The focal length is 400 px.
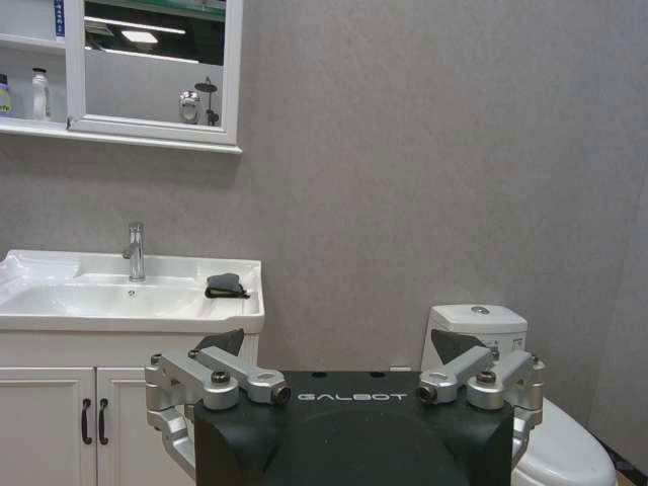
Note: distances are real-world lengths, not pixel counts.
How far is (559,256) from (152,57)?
4.437 ft

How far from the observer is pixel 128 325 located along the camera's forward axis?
87.2cm

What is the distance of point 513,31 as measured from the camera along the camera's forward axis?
110.4cm

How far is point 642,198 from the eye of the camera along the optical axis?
4.152 ft

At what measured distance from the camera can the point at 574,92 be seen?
116.8 centimetres

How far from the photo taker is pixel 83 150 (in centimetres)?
103.9

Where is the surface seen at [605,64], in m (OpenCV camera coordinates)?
(0.850, -0.540, 1.163)

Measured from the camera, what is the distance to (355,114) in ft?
3.611

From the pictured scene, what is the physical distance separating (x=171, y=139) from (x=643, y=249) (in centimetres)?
147.6

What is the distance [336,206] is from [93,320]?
0.678 metres

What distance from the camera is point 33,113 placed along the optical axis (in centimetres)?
96.2

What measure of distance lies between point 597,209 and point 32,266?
167.1 cm

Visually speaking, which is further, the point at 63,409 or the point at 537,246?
the point at 537,246

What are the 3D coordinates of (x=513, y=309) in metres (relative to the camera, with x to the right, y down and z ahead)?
(0.646, 0.211, 1.307)

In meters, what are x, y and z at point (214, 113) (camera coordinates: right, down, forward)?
(-0.281, -0.354, 1.055)

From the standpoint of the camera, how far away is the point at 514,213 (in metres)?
1.232

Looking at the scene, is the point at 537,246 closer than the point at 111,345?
No

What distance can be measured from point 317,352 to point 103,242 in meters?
0.705

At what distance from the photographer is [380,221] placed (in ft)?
3.873

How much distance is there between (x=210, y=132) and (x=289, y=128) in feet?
0.692

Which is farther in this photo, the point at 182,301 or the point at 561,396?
the point at 561,396
